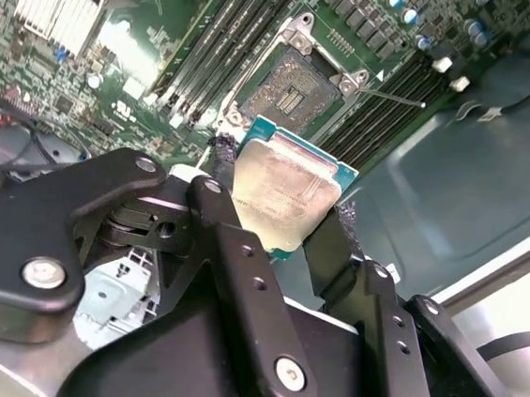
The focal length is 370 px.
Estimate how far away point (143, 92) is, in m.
0.28
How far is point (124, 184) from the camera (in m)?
0.09
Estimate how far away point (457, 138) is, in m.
0.25
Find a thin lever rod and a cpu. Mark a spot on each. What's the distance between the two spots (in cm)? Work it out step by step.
Thin lever rod: at (391, 96), depth ~ 27.2 cm
Cpu: at (283, 190), depth ~ 14.3 cm
Gap in the image plane ~ 12.1 cm
Depth gap = 27.2 - 14.3 = 12.9 cm
Straight-line distance = sqrt(gap in the image plane**2 + depth gap**2) = sqrt(12.1**2 + 12.9**2) = 17.7 cm
